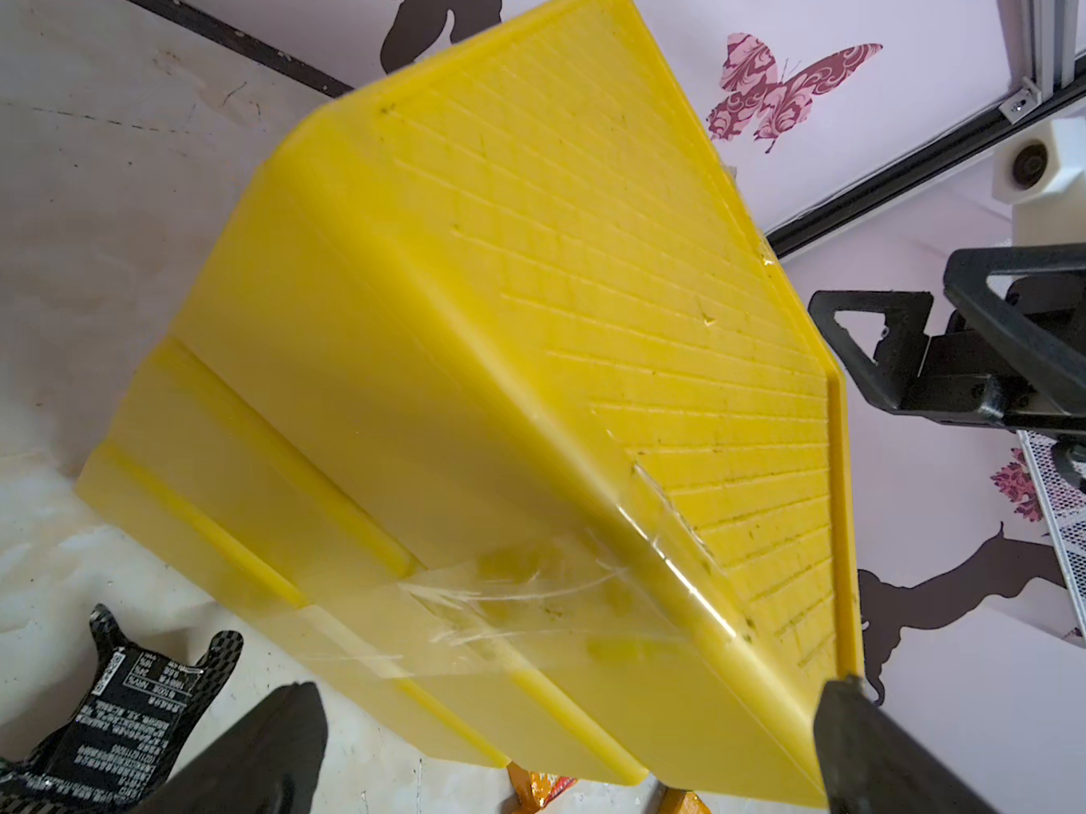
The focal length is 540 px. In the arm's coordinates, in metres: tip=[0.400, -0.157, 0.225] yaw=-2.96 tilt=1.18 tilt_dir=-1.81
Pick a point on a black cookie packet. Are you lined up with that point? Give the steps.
Black cookie packet: pixel (26, 809)
Where the gripper would land if it went straight down: (204, 733)
Gap right in the image: about -0.050 m
Gap up in the image: about -0.021 m
Image right, in the arm's axes = (cos(yaw), sin(yaw)) = (cos(-2.96), sin(-2.96)) = (-0.984, -0.181)
Image up, in the arm's axes = (-sin(yaw), cos(yaw)) = (0.181, -0.984)
Move = gap right * image right + gap up * image up = -0.050 * (-0.984, -0.181) + (-0.021) * (0.181, -0.984) = (0.045, 0.030) m
Target = tip + move = (0.400, -0.157) + (0.045, 0.030) = (0.445, -0.127) m
Length of the move = sqrt(0.045^2 + 0.030^2) = 0.054 m
Lined up (within 0.02 m)? 0.054 >= 0.02, so no
